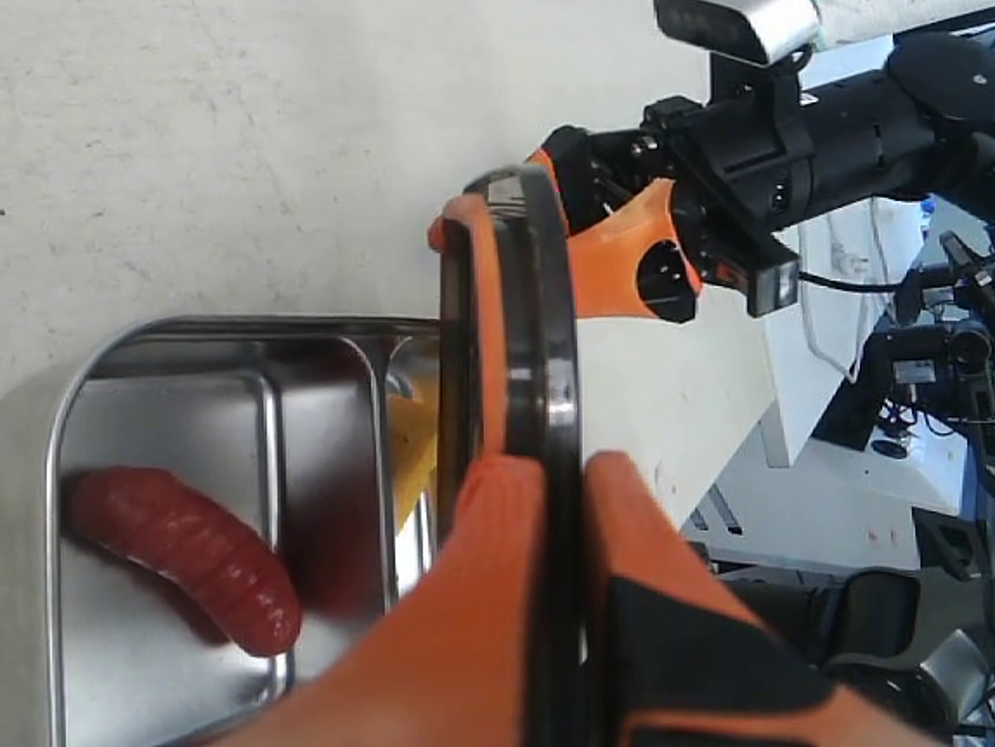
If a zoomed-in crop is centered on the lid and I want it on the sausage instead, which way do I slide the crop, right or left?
left
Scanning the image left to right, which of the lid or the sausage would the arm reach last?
the lid
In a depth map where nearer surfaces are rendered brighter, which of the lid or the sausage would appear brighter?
the lid
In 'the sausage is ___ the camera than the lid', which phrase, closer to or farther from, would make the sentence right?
farther from
